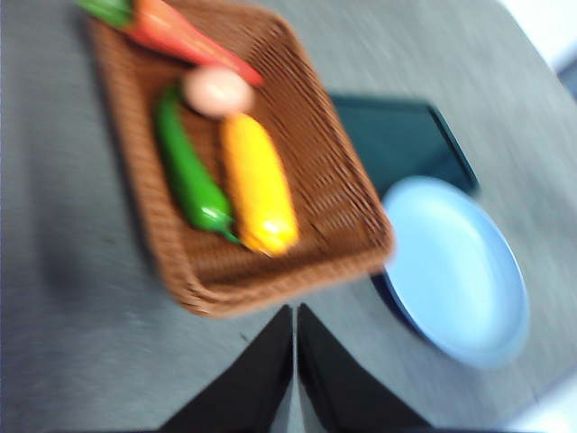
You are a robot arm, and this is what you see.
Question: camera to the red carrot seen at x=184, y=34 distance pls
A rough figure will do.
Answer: I'd estimate 35 cm.

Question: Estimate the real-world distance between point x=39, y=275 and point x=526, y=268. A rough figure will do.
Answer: Looks like 53 cm.

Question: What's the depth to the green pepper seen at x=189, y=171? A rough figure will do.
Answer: 31 cm from the camera.

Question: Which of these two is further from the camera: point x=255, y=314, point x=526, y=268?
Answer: The more distant is point x=526, y=268.

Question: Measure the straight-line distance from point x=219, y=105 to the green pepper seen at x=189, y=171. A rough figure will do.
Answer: They're about 8 cm apart.

